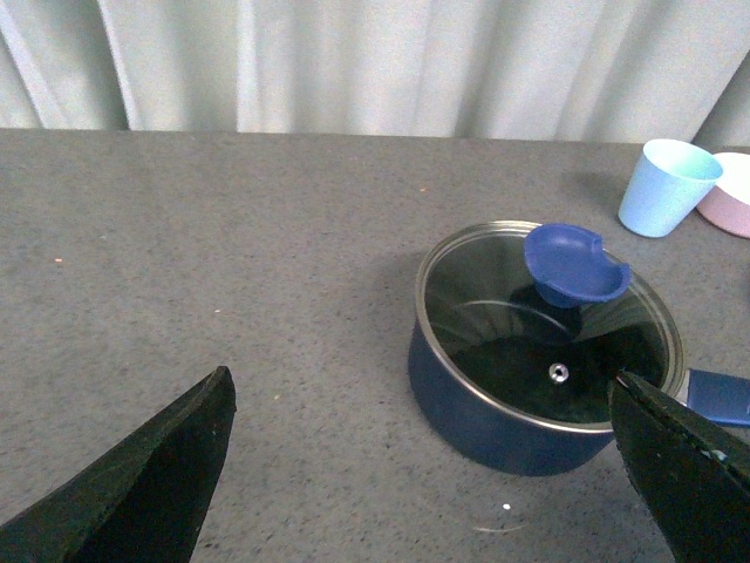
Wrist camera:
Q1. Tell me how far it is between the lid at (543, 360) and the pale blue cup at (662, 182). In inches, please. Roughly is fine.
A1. 9

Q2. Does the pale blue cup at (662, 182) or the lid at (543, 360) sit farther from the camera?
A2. pale blue cup

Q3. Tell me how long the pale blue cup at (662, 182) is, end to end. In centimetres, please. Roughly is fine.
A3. 10

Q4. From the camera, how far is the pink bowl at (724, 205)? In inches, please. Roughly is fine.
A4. 20

